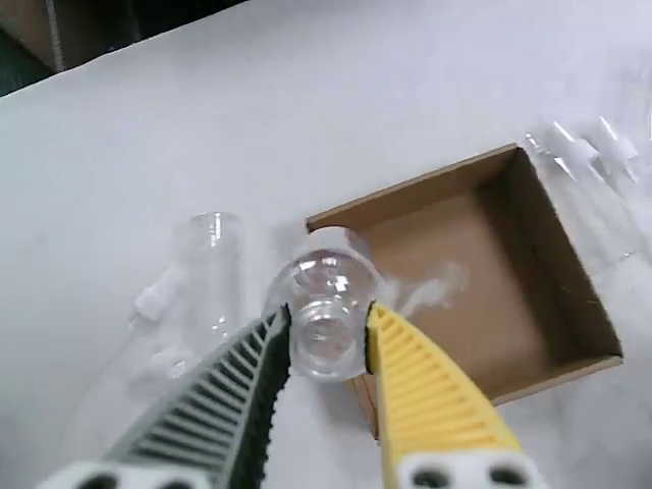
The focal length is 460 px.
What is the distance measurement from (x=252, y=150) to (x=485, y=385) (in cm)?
24.3

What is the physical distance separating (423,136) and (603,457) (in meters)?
0.252

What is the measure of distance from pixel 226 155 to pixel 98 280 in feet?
0.456

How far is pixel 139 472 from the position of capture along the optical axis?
7.5cm

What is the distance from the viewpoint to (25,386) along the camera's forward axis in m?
0.350

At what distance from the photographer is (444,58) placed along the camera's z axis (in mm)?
363

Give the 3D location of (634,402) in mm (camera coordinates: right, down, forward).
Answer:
(212, 110, 309)

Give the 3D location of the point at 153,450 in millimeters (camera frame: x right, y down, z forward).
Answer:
(-29, 37, 82)

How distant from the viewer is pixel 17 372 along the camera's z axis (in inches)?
13.86

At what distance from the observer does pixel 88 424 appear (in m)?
0.342

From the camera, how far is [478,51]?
36.1 centimetres

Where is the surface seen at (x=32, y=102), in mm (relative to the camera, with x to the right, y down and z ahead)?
(-239, -115, 389)

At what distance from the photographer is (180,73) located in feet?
1.251

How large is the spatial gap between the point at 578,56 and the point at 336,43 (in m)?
0.185

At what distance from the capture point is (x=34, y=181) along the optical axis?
376mm

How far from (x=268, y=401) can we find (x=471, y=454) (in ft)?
0.147

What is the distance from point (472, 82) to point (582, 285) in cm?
17.2

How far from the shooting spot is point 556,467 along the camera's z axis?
305 millimetres
